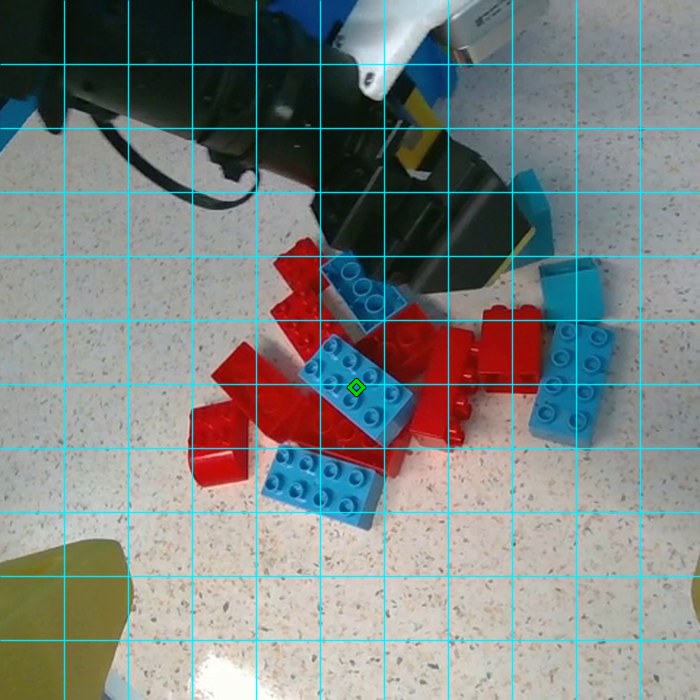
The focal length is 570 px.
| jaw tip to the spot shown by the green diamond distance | 21.9 cm. |
